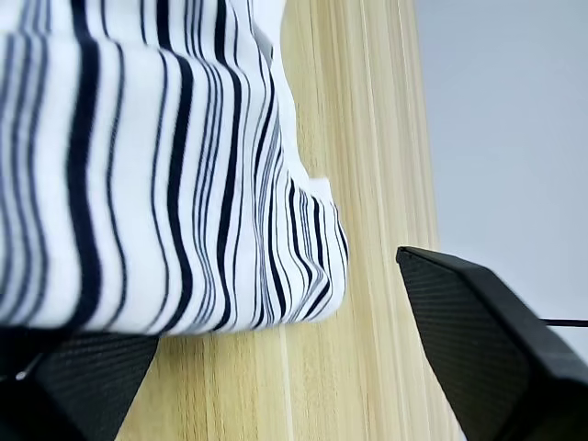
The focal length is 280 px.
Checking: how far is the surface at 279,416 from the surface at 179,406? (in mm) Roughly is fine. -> 62
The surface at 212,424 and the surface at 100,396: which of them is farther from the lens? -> surface at 212,424
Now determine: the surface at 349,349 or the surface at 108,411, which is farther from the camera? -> surface at 349,349
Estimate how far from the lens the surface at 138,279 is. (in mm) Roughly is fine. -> 63
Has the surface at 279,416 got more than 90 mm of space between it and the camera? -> Yes
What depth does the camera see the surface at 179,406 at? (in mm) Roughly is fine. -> 102
